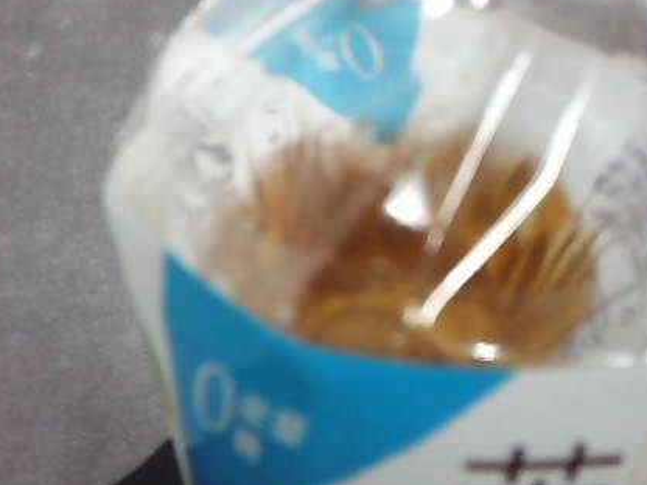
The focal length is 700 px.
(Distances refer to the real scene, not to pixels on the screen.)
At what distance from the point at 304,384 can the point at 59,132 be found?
12.31 inches

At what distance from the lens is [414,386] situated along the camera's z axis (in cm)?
7.1

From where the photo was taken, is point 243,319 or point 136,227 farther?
point 136,227

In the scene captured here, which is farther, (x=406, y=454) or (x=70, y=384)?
(x=70, y=384)

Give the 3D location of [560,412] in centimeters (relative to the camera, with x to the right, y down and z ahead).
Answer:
(6.8, 4.9, 20.1)

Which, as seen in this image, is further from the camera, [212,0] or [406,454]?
[212,0]

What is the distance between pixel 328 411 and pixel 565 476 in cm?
3.4

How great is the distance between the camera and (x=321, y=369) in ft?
0.221

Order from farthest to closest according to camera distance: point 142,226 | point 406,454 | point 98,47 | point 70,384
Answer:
point 98,47, point 142,226, point 70,384, point 406,454

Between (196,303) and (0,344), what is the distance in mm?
199

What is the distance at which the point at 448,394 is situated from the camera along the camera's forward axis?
2.83 inches

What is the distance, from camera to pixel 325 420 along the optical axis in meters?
0.067

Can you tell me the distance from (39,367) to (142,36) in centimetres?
20.3

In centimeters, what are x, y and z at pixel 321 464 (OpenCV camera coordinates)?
(0.0, 2.0, 6.6)

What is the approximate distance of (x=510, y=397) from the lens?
0.084 m

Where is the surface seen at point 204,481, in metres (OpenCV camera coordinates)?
(-0.013, 0.027, 0.083)

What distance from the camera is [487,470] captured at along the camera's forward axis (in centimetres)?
7.3

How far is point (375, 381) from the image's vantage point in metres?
0.067

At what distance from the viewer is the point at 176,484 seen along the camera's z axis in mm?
85

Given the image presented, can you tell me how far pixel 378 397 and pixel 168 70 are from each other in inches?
13.03

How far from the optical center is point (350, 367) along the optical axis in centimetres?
6.8

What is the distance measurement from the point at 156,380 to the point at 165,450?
0.173 metres

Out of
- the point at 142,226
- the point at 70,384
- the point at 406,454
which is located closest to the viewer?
the point at 406,454
